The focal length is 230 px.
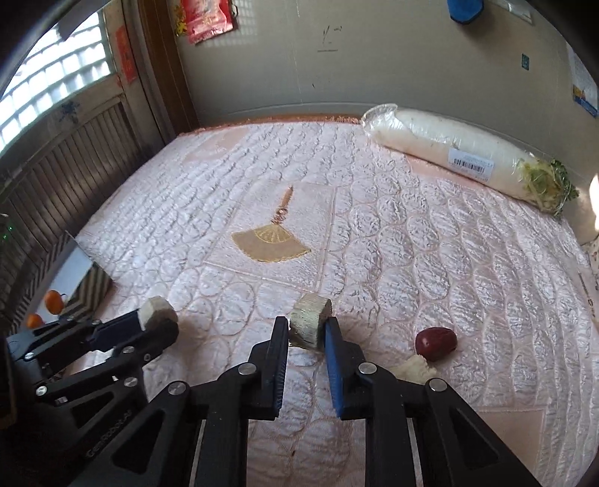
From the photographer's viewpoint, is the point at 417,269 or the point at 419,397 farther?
the point at 417,269

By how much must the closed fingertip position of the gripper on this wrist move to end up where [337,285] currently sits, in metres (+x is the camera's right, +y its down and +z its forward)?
(0.025, -0.023, 0.034)

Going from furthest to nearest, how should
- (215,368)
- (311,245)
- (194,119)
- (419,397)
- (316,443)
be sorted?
(194,119) → (311,245) → (215,368) → (316,443) → (419,397)

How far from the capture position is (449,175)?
0.753ft

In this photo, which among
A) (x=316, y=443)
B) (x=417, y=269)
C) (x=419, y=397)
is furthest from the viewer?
(x=417, y=269)

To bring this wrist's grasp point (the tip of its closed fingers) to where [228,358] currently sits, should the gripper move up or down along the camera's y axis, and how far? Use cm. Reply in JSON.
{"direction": "down", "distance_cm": 2.4}

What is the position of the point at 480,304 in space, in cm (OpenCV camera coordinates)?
(13.6, 2.9, 13.4)

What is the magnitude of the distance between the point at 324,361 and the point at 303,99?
646 mm

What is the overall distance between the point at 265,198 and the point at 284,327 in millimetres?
167

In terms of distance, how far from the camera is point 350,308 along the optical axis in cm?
15.0

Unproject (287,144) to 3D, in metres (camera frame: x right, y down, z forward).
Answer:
(-0.021, -0.190, 0.323)

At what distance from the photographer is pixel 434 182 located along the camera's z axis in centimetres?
22.6

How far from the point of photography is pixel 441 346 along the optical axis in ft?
0.36

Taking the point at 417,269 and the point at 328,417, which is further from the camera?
the point at 417,269

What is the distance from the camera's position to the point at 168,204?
10.41 inches

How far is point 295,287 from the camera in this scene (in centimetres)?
16.6

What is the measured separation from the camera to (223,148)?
1.160ft

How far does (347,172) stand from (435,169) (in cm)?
11.7

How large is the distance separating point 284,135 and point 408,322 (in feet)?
1.15

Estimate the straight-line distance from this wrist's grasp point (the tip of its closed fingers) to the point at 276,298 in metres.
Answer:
0.04

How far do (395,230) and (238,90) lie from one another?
654mm

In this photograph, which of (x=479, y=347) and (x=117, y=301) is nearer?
(x=479, y=347)

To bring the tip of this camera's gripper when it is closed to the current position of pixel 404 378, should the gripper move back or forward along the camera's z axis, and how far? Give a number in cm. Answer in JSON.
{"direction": "back", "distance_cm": 3.4}

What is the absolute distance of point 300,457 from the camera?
96 millimetres

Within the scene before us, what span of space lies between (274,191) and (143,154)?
56.7cm

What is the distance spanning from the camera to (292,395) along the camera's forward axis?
12.0 cm

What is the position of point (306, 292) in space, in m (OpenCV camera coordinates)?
(0.004, 0.019, 0.163)
